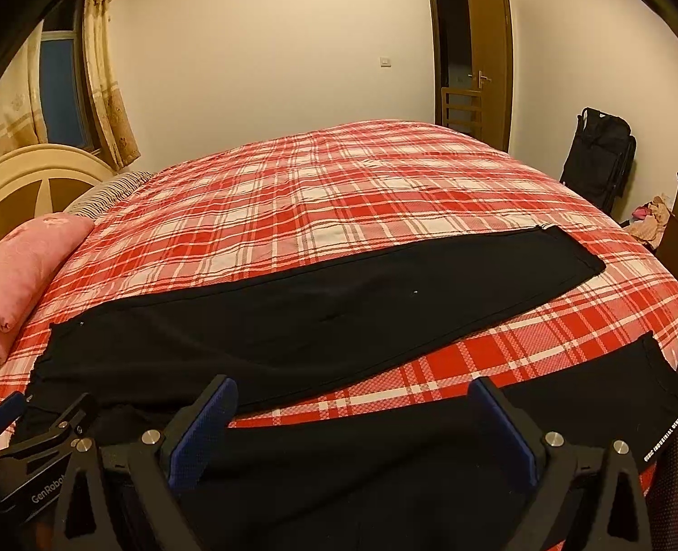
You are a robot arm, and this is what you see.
Q1. Which is the far one, the spot at pixel (473, 181) or the spot at pixel (550, 256)?
A1. the spot at pixel (473, 181)

Q2. How far is the spot at pixel (465, 312) from where the picture was taken? Roughly is fine.
A2. 0.29 meters

Q3. I want to know how far the spot at pixel (213, 494) is from the camera. Roughly is fine.
A3. 0.15 meters

Q4. distance camera the spot at pixel (465, 206)
Roughly is fine.
A4. 0.49 meters

